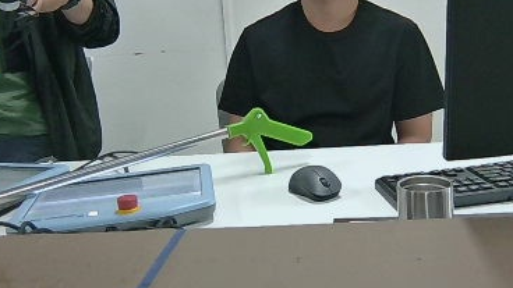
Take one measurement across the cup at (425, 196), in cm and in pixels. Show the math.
Physical span ≈ 5.4 cm
Edge pixels: (397, 196), (452, 196)
Span in the image = 452 − 397 = 55 px
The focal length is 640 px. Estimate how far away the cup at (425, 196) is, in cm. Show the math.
Depth = focal length × physical span / span in the image = 640 × 5.4 / 55 = 62.8 cm
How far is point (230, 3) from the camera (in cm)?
248.9
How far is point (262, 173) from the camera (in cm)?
116.7
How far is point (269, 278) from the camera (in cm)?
51.7
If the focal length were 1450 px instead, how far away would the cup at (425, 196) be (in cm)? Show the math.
Depth = focal length × physical span / span in the image = 1450 × 5.4 / 55 = 142.4 cm
